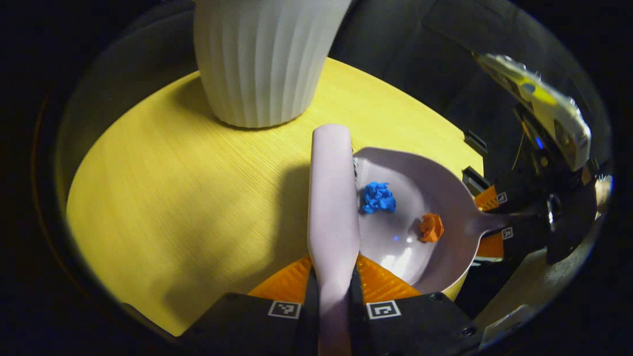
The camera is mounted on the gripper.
Question: Compute the depth of the spot at (x=356, y=300) in camera coordinates. Measure in cm.
Answer: Looks like 8.1 cm.

Question: So is the spot at (x=216, y=275) further from the camera than 7 cm, would you say? Yes or no?
Answer: yes

Question: Depth estimate for the spot at (x=268, y=145), please. Measure in cm.
Answer: Its depth is about 24.7 cm.

Question: From the camera's point of view, is the spot at (x=318, y=217) or the spot at (x=446, y=110) farther away?
Answer: Looks like the spot at (x=446, y=110).

Question: Tell me which of the spot at (x=410, y=84) and the spot at (x=345, y=121) is more distant from the lens.
Answer: The spot at (x=410, y=84) is deeper.

